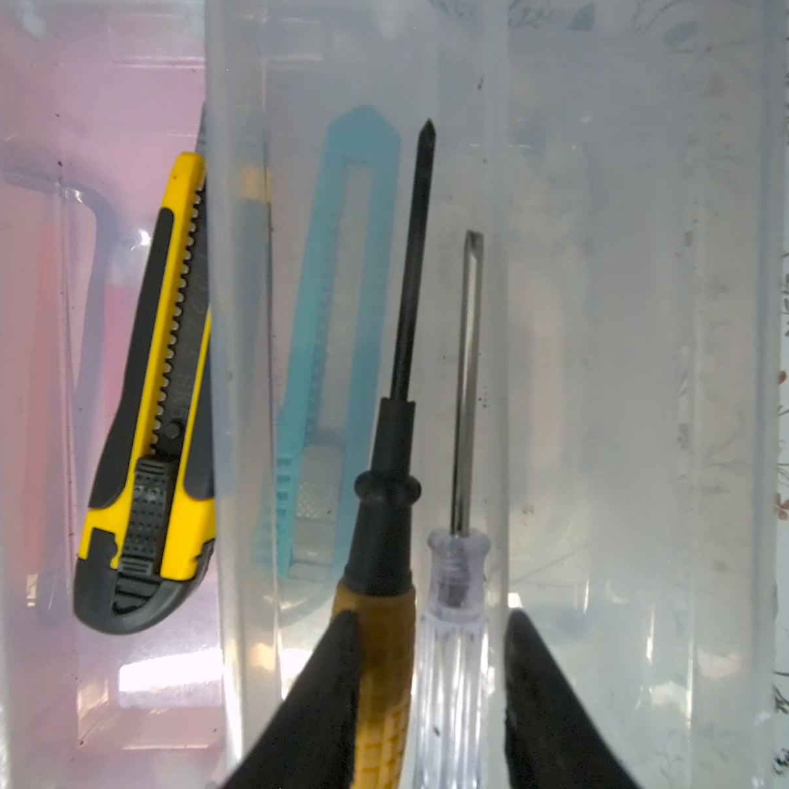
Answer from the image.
In the horizontal range covered by the yellow-and-black utility knife at (146, 544) and the screwdriver at (361, 590), is the yellow-and-black utility knife at (146, 544) at the right or left end? -> Left
With a barrier placed midway between the yellow-and-black utility knife at (146, 544) and the screwdriver at (361, 590), which side of it in the image, right or left, would the arm reach to grab the yellow-and-black utility knife at (146, 544)? -> Left
